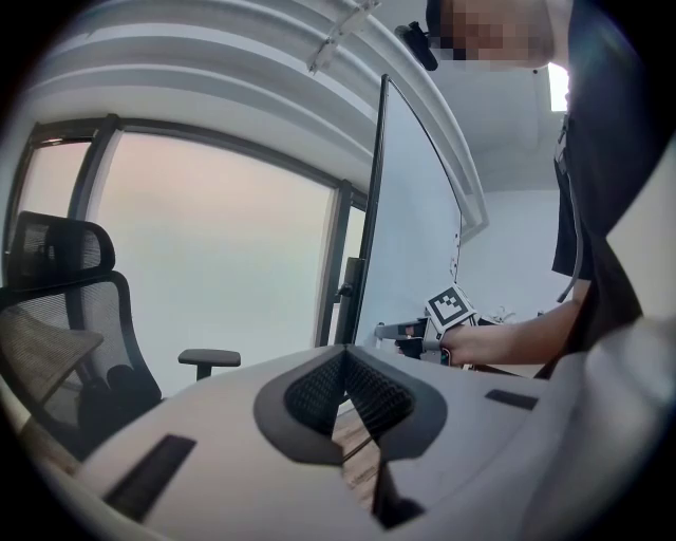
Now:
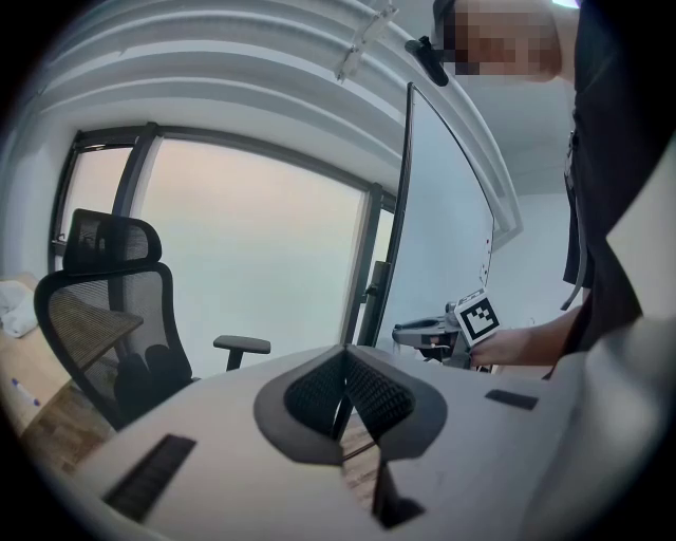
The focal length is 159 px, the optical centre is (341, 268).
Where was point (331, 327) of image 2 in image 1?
[304, 329]
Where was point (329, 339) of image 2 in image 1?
[303, 343]
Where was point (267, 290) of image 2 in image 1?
[234, 295]
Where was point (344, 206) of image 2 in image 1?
[314, 203]
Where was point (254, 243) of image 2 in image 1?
[217, 245]
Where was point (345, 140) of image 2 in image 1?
[315, 135]
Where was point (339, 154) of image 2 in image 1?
[308, 150]
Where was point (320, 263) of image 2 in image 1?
[289, 264]
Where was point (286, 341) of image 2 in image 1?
[256, 350]
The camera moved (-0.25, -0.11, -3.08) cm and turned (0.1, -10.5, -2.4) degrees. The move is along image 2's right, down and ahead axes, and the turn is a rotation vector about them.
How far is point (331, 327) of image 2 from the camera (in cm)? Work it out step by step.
Same point in image 1: (304, 329)
Lens distortion: small
Corrected for the turn = (304, 329) rotated by (-0.1, 10.5, 2.4) degrees = (331, 327)
Shift in x = 331 − 331 = 0 px, too small to triangulate
Estimated depth ≈ 122.1 cm
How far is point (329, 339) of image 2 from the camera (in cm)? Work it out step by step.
Same point in image 1: (303, 343)
Lens distortion: small
Corrected for the turn = (303, 343) rotated by (-0.1, 10.5, 2.4) degrees = (330, 340)
Shift in x = 330 − 329 = 1 px, too small to triangulate
Estimated depth ≈ 122.7 cm
